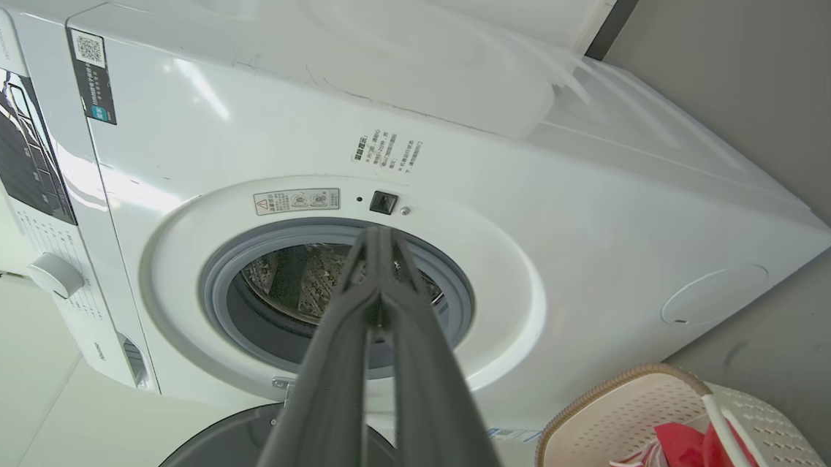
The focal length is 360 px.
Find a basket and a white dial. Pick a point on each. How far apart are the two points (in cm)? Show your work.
Basket: at (655, 395), depth ≈ 41.8 cm
White dial: at (53, 274), depth ≈ 38.1 cm
Offset across the image ≈ 70.5 cm
Depth offset = 41.8 - 38.1 = 3.7 cm
Distance = √(offset across the image² + depth offset²) = √(70.5² + 3.7²) = 70.6 cm
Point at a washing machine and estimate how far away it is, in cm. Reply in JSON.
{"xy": [239, 109], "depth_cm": 25.9}
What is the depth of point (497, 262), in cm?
38.7
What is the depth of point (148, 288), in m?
0.416
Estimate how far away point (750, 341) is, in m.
0.413
